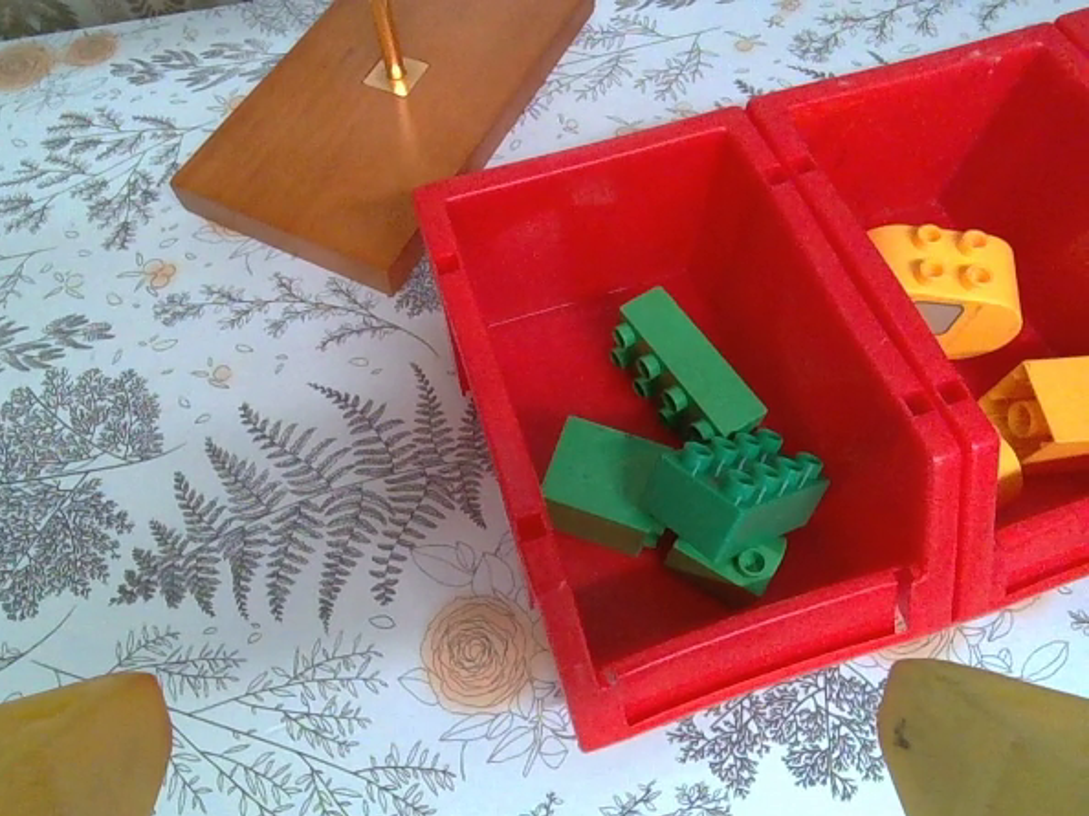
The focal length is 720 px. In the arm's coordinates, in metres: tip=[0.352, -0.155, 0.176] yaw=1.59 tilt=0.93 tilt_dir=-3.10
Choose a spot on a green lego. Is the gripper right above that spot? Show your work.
Green lego: pixel (671, 356)
Where the gripper would land: (534, 765)
Gap right in the image ≈ 0.054 m
Gap up in the image ≈ 0.132 m
Image right, in the arm's axes = (cos(yaw), sin(yaw)) = (cos(1.59), sin(1.59)) = (-0.019, 1.000)
Image up, in the arm's axes = (-sin(yaw), cos(yaw)) = (-1.000, -0.019)
Move = gap right × image right + gap up × image up = 0.054 × (-0.019, 1.000) + 0.132 × (-1.000, -0.019) = (-0.133, 0.051) m
Goal = tip + move = (0.352, -0.155) + (-0.133, 0.051) = (0.219, -0.104) m
Length of the move = √((-0.133)² + 0.051²) = 0.142 m
Lined up (within 0.02 m)? 0.142 ≥ 0.02, so no
